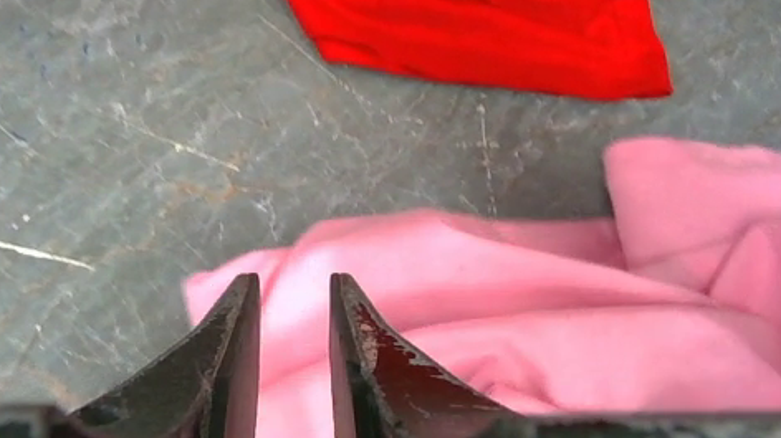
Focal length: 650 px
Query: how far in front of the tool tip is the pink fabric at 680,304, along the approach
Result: 1.2 in
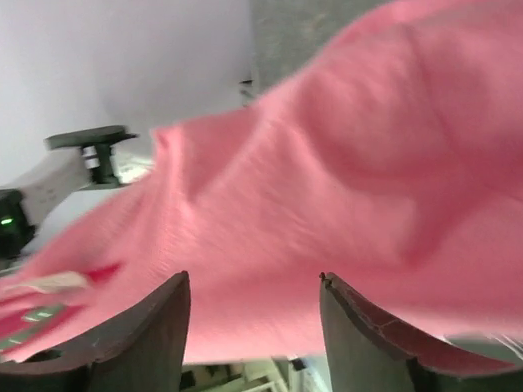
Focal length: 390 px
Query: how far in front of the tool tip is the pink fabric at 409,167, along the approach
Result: 2.6 in
